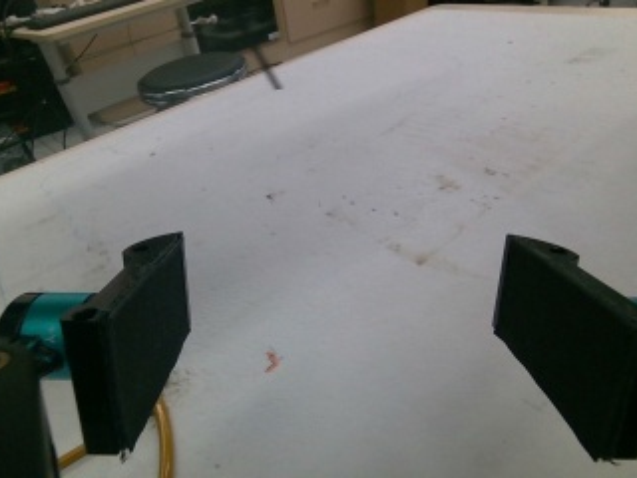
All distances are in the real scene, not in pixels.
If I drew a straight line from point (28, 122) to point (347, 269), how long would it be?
About 2839 mm, straight-line.
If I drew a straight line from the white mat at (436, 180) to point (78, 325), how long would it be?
About 261 mm, straight-line.
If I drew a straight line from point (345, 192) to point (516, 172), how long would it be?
About 112 mm, straight-line.
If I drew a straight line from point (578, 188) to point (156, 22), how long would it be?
About 2077 mm, straight-line.
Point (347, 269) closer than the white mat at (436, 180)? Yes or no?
Yes
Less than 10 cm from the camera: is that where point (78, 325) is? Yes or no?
Yes
